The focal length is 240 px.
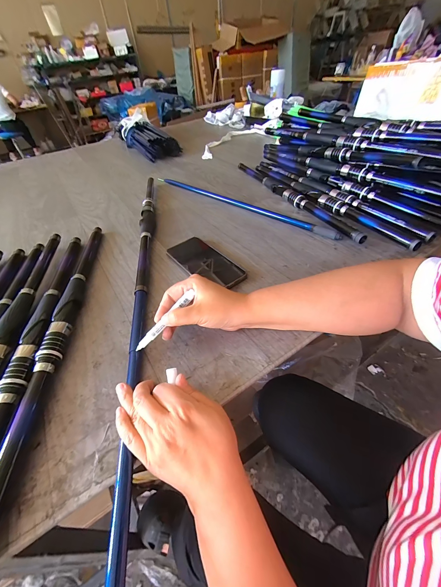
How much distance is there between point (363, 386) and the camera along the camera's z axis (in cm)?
102.8

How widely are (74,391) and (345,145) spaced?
711 mm

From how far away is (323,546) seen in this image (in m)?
0.37

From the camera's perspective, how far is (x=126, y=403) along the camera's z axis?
0.25 m

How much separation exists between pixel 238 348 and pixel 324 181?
49.0 cm

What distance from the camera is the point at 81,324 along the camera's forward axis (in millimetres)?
371

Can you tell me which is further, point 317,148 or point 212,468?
point 317,148

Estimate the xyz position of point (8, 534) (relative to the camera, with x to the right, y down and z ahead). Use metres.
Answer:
(-0.181, 0.206, 0.206)

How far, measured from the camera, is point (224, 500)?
0.21 meters

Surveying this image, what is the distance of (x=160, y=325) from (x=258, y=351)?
12.8 cm

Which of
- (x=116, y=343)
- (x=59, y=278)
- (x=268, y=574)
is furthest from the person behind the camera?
(x=59, y=278)

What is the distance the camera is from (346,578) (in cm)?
33.5

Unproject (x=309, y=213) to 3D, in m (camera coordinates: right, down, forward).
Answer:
(0.196, -0.177, 0.533)

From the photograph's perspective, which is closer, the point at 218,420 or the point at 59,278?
the point at 218,420

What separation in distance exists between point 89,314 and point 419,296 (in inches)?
17.55

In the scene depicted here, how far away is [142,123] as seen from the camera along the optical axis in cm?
113.8

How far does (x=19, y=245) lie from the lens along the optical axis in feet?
1.86

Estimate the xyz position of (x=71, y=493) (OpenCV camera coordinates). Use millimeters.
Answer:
(-137, 184, 222)

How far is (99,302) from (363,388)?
1.09 meters

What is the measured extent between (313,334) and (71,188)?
0.86m

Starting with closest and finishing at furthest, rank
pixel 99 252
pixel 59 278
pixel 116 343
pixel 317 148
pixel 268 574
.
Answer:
pixel 268 574
pixel 116 343
pixel 59 278
pixel 99 252
pixel 317 148

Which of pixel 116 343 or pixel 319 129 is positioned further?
pixel 319 129

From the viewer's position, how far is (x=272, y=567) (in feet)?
0.65
